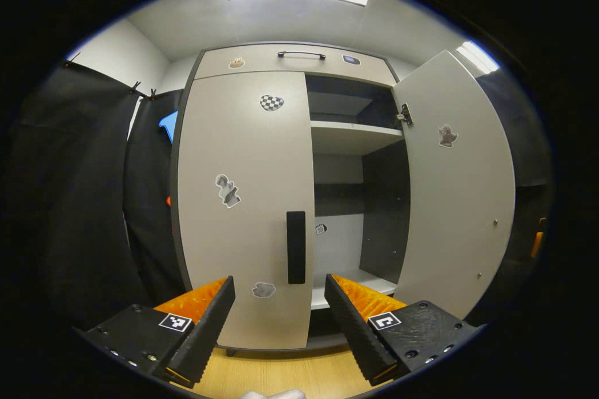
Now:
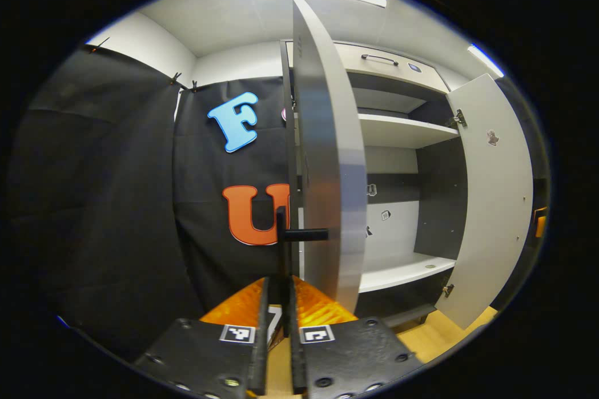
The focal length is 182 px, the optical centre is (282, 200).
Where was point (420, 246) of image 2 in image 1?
[365, 264]
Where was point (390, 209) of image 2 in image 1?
[326, 223]
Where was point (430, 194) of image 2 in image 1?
[374, 207]
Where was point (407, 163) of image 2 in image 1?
[353, 172]
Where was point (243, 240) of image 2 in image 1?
hidden
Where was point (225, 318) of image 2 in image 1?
on the gripper
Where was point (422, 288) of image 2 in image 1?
hidden
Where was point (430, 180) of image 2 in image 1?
[374, 191]
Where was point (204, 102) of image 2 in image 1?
[158, 111]
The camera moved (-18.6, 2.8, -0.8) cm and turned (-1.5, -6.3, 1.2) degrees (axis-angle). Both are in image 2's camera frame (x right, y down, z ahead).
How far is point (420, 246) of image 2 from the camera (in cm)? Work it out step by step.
Match in image 1: (365, 264)
Lens distortion: too large to triangulate
Depth by eye ≈ 54.9 cm
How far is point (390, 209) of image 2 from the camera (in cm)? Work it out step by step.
Match in image 1: (326, 223)
Lens distortion: too large to triangulate
Depth by eye ≈ 59.1 cm
